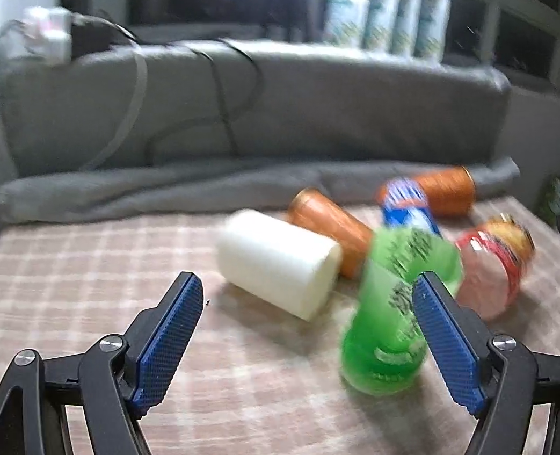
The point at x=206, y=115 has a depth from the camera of 38.6 cm.
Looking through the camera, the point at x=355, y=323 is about 20.7 cm away.
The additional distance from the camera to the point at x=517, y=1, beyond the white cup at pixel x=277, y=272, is 74.1 cm.
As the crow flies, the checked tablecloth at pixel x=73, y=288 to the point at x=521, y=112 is 74.6 cm.
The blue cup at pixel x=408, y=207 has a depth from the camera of 33.2 cm.
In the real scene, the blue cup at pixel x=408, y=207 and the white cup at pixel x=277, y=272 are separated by 16.8 cm, point to point.
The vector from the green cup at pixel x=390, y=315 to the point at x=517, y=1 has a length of 174.2 cm.
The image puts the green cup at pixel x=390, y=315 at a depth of 17.8 cm.
